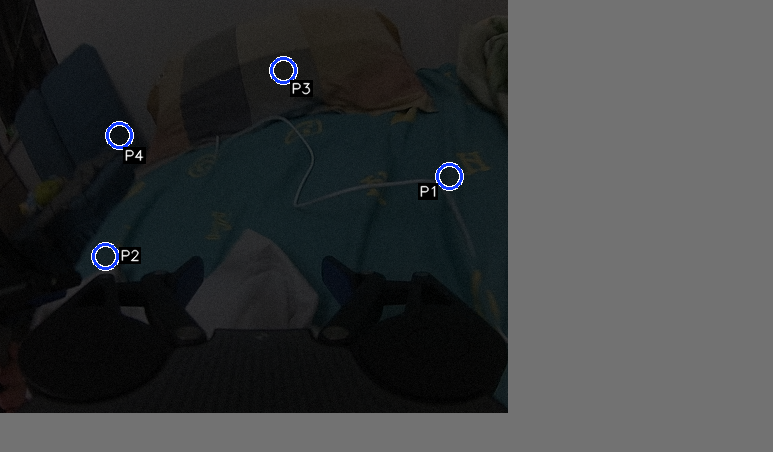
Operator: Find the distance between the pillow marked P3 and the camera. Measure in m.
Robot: about 0.529 meters
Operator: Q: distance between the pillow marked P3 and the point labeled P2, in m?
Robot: about 0.543 meters
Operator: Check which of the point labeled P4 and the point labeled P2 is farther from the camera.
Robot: the point labeled P4
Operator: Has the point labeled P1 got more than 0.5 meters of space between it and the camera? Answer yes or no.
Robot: no
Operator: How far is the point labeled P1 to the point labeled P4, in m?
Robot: about 1.128 meters
